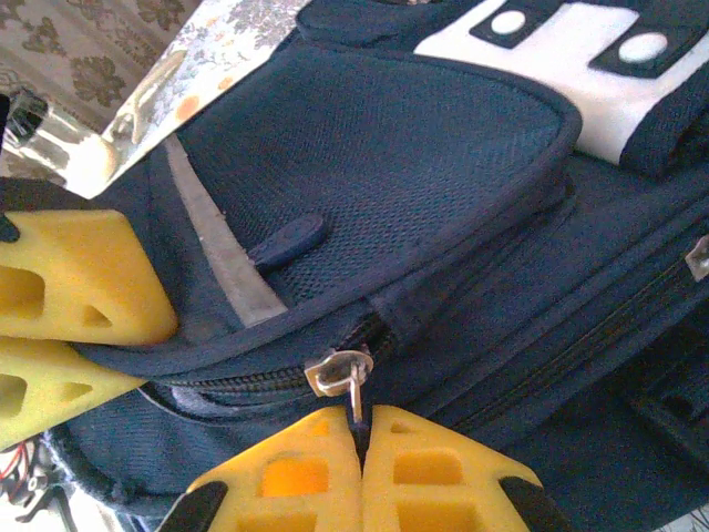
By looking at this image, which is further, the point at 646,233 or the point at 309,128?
the point at 309,128

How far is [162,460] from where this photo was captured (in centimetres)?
11.4

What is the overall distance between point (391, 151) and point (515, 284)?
5.1cm

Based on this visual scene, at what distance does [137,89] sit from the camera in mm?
544

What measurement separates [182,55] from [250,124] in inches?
18.39

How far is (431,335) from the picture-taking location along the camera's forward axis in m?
0.098

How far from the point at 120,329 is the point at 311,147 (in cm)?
7.8

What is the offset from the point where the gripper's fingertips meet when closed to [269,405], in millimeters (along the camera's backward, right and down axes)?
(-3, -21, -5)

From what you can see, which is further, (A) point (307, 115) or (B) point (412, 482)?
(A) point (307, 115)

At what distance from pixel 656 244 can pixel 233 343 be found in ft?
0.338

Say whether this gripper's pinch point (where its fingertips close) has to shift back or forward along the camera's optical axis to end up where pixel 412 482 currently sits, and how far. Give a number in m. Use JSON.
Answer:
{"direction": "back", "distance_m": 0.021}

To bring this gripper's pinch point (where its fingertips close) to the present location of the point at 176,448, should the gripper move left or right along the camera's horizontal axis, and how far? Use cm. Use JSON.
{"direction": "left", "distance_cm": 4.8}

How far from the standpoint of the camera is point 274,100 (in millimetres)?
168

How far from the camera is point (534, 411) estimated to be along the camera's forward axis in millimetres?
107

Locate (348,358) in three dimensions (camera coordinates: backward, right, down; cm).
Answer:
(-7.8, -0.2, 1.7)

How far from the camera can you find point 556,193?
0.345 feet

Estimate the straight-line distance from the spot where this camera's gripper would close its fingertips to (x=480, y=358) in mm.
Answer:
31

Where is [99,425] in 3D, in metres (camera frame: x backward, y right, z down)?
(-0.125, -0.076, 0.047)

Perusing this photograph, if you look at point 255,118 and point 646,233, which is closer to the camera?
point 646,233

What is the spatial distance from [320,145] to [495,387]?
0.291ft

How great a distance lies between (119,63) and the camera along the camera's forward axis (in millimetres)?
604

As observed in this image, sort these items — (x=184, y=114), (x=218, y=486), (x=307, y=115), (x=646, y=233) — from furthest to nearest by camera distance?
(x=184, y=114), (x=307, y=115), (x=646, y=233), (x=218, y=486)

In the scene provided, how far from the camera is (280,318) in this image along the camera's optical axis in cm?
8.6

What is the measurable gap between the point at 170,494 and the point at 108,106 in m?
0.658

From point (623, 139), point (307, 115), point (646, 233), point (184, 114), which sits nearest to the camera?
point (646, 233)

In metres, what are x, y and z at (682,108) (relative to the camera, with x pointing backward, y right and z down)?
(-0.120, 0.091, -0.044)

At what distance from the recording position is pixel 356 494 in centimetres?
6.0
